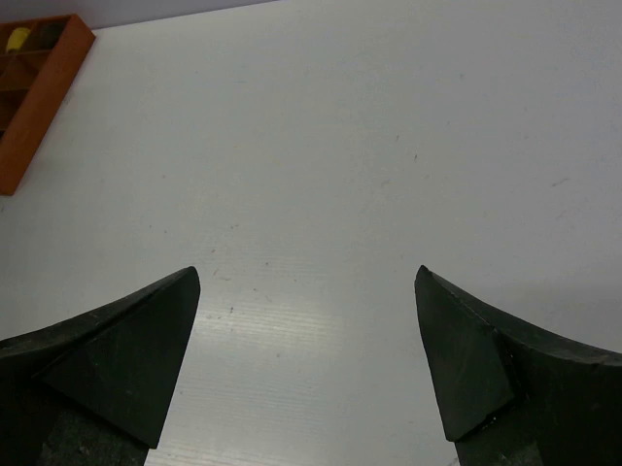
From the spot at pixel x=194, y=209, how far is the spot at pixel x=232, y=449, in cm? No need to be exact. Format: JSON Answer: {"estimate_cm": 28}
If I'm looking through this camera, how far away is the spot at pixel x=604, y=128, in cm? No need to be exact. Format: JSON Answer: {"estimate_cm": 40}
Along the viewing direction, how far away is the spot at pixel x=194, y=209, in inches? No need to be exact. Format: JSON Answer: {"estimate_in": 19}
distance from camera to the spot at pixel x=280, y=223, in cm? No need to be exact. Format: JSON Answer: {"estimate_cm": 45}
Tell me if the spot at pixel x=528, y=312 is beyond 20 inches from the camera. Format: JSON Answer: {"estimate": false}
